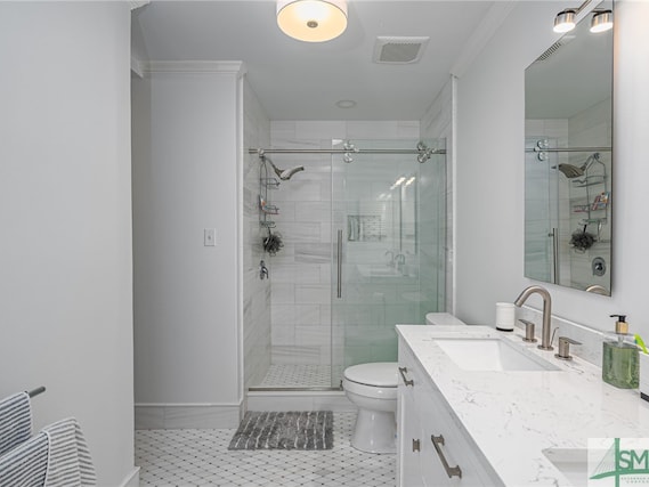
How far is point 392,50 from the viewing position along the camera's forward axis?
240cm

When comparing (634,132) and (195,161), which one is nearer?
(634,132)

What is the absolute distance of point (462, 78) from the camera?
2606 mm

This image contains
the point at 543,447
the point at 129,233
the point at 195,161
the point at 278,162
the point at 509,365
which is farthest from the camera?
the point at 278,162

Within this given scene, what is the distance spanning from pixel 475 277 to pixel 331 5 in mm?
1578

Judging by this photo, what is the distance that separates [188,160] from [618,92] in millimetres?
2289

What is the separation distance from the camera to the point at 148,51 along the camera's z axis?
254 centimetres

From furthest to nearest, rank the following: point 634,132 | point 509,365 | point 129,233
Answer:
point 129,233, point 509,365, point 634,132

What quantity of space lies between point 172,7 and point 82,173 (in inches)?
40.6

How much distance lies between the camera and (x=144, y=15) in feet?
6.93

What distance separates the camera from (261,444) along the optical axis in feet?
8.07

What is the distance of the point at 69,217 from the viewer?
56.6 inches

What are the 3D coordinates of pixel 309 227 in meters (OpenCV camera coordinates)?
(-0.14, -0.15, 3.96)

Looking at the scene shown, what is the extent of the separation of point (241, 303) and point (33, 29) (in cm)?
185

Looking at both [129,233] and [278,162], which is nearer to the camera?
[129,233]

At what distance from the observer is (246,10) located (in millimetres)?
2043

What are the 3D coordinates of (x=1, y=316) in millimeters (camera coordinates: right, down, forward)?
(-865, 196, 1164)

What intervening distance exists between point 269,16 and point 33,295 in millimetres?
1625

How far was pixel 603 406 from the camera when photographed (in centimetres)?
92

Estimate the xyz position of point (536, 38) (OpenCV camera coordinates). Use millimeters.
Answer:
(848, -820, 1651)

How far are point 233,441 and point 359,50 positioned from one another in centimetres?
241

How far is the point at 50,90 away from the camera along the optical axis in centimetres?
135

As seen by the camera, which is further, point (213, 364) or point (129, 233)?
point (213, 364)
